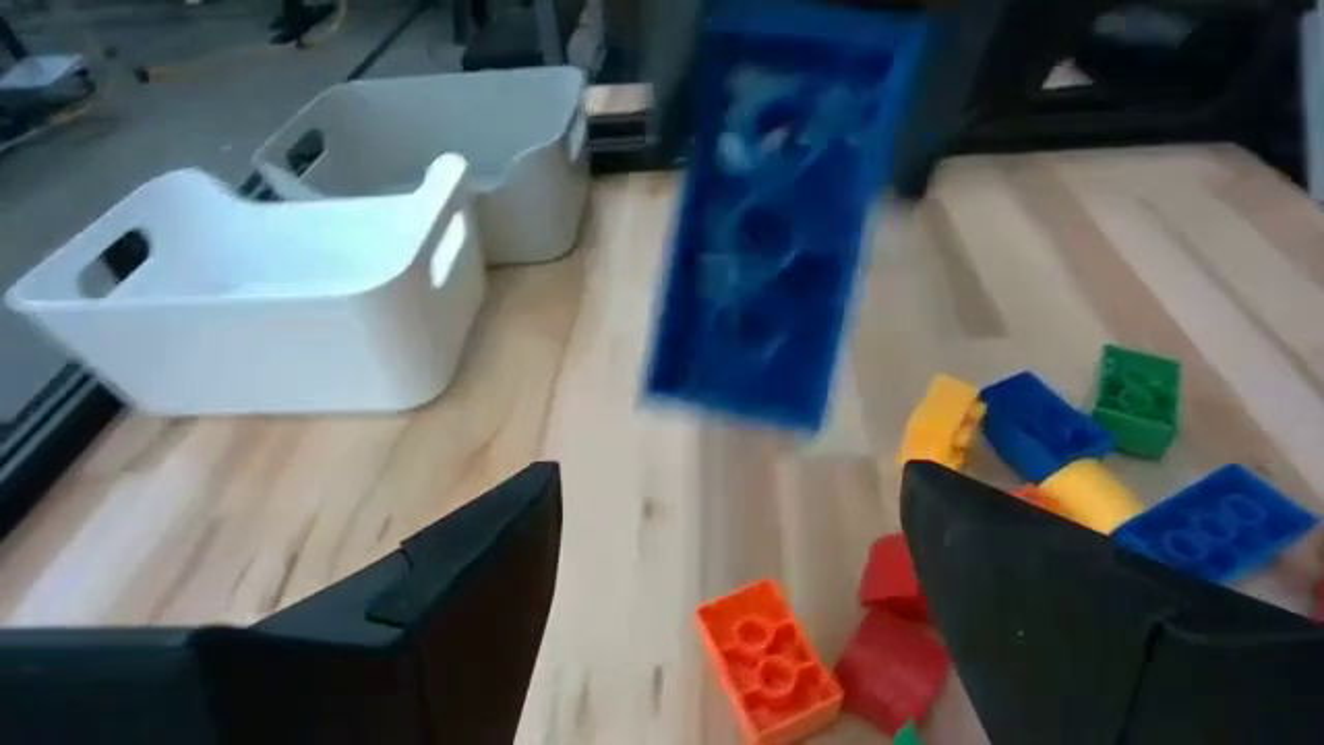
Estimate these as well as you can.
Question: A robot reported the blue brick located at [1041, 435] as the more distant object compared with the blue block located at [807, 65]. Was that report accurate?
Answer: yes

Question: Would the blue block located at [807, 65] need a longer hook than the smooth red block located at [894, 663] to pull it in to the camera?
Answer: no

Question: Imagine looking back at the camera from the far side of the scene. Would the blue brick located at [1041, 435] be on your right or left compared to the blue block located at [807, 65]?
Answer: left

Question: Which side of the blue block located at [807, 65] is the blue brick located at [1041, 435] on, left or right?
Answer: right

